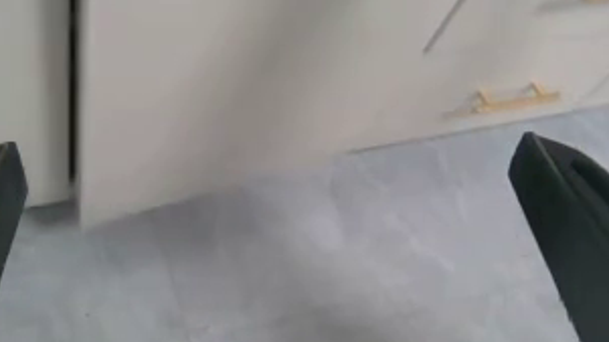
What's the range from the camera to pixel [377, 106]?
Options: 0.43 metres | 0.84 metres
0.84 metres
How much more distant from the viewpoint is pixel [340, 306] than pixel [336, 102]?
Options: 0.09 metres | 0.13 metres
0.13 metres
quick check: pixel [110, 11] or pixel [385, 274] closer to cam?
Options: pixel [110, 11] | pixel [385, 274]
pixel [110, 11]
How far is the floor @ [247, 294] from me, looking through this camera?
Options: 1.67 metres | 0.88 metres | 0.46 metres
0.88 metres
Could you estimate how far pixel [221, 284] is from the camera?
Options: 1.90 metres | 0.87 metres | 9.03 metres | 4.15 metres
0.87 metres
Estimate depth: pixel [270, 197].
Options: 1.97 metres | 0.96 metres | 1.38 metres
0.96 metres
